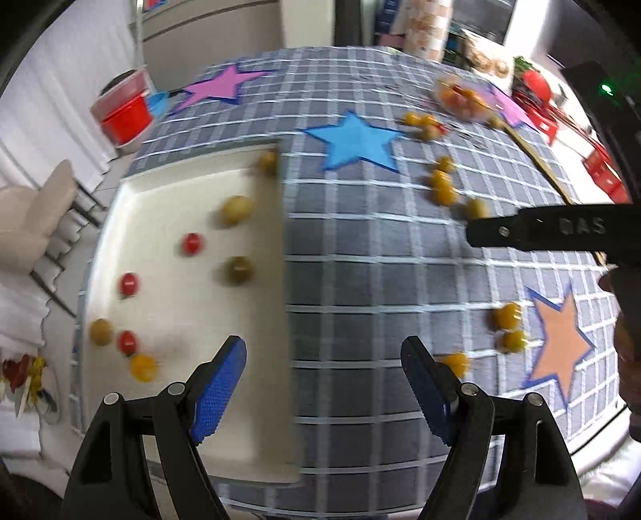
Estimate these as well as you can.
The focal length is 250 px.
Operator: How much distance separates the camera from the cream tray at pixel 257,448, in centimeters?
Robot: 14.7 cm
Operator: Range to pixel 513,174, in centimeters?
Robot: 25.4 cm
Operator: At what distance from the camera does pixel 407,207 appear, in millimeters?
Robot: 226 mm
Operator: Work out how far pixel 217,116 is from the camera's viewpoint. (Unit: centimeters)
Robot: 29.9 cm
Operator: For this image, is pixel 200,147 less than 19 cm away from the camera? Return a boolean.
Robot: false
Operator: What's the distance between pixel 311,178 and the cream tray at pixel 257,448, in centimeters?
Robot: 25.1 cm
